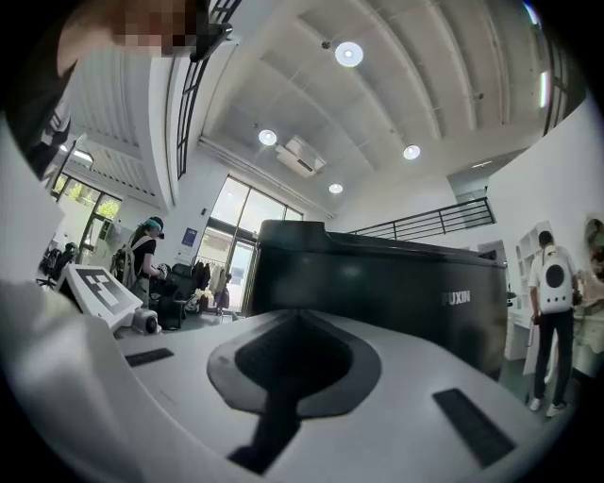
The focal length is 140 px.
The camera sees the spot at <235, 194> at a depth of 4.5 m.
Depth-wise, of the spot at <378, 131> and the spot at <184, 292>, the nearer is the spot at <184, 292>.
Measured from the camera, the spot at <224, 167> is 4.1 m away.
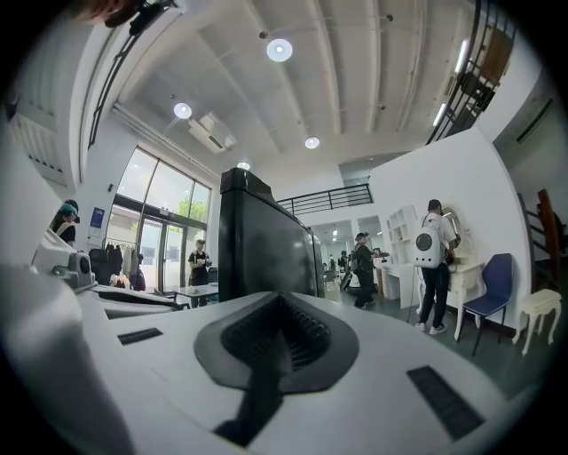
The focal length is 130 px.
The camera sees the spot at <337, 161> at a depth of 5.0 m.
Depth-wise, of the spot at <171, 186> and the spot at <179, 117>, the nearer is the spot at <179, 117>.
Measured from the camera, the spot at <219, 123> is 3.5 m away.
